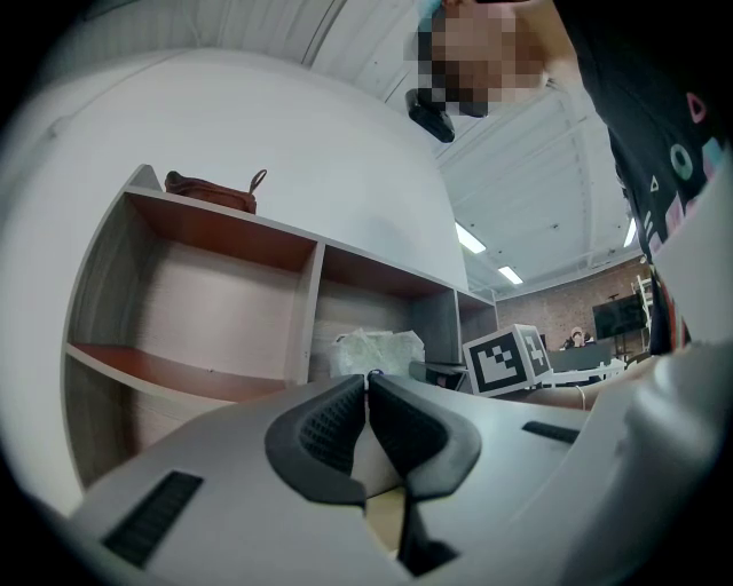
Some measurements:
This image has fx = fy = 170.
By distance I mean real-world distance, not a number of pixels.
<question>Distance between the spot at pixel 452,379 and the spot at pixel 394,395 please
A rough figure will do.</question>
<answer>It comes to 0.16 m.</answer>
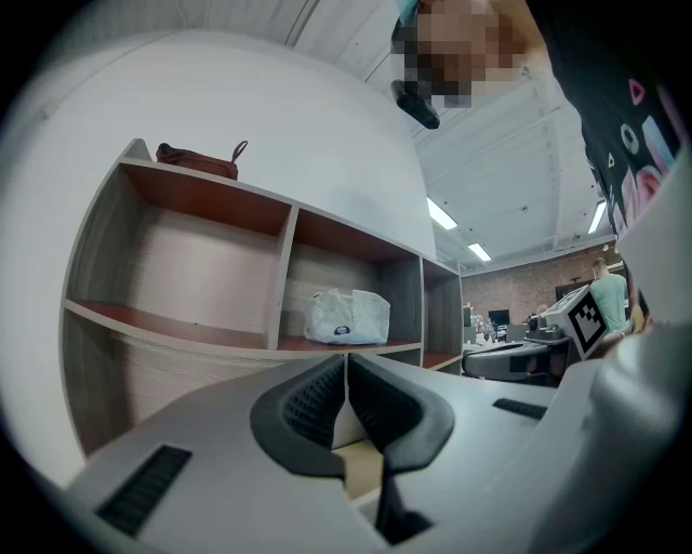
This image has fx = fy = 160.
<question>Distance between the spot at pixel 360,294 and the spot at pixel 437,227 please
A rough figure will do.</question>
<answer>It comes to 3.41 m.</answer>
